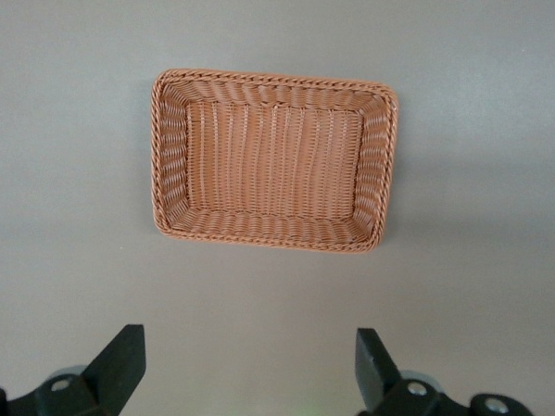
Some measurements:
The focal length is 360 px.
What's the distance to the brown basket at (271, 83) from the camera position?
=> 49.8 cm
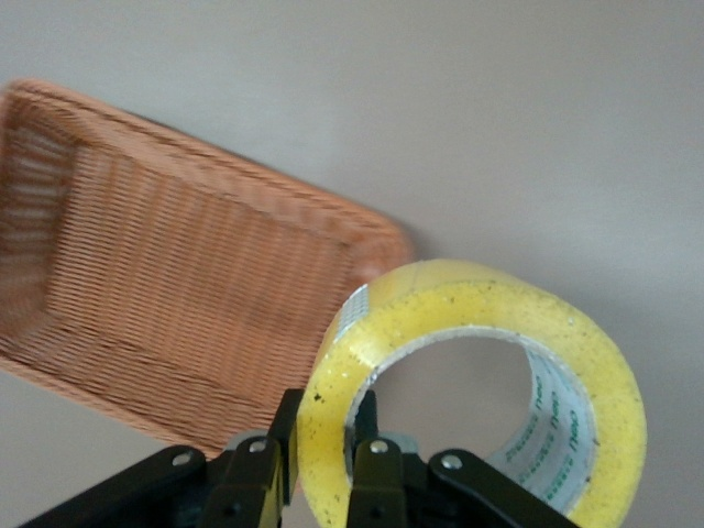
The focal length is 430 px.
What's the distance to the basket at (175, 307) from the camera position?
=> 40.0 cm
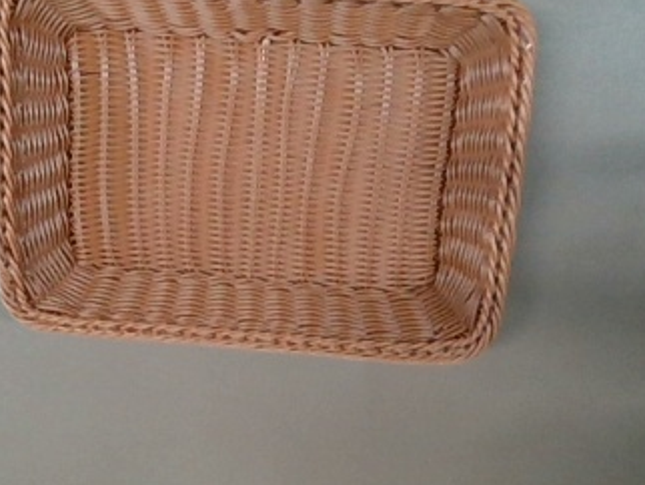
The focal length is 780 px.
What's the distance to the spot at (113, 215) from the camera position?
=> 56.8 cm
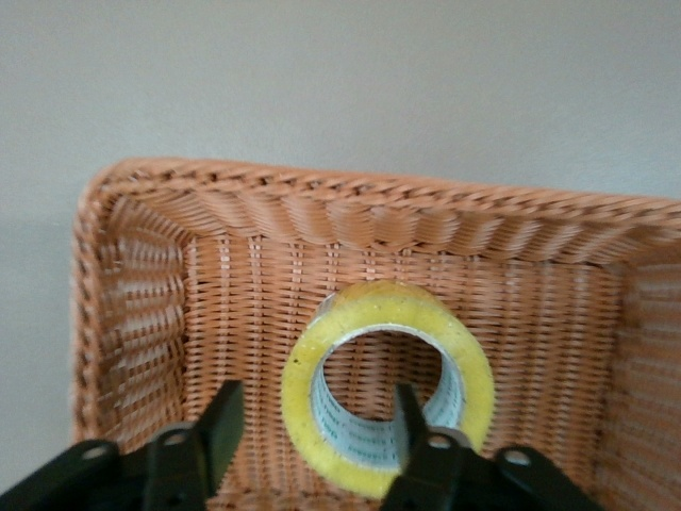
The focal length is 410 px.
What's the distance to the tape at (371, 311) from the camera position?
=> 21.0 cm
